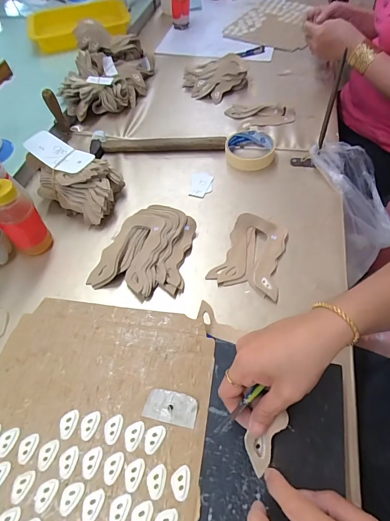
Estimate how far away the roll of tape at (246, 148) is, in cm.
59.8
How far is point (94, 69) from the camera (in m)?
0.665
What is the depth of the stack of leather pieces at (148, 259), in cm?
47.5
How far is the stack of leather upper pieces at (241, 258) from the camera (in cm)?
46.4
